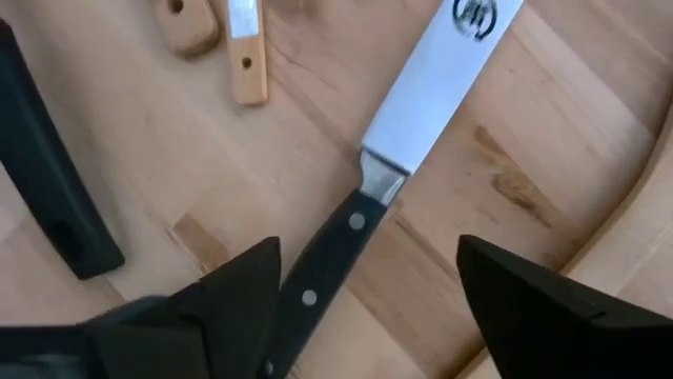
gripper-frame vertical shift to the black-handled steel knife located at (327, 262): Down: 0.02 m.
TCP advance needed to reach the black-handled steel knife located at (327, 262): 0.02 m.
